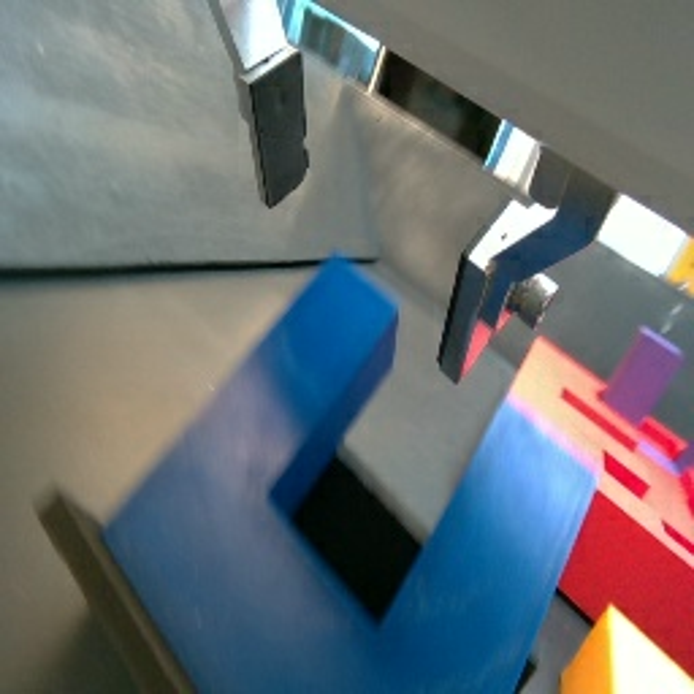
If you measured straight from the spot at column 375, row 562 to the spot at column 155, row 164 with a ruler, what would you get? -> 26.7 cm
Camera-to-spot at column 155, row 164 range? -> 30.5 cm
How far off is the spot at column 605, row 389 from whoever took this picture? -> 37.0 cm
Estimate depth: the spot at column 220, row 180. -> 35.7 cm
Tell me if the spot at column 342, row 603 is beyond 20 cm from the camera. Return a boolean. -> false
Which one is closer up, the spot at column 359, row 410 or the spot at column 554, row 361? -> the spot at column 359, row 410
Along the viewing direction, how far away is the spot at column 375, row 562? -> 14.3 cm
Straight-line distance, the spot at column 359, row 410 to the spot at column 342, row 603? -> 5.2 cm
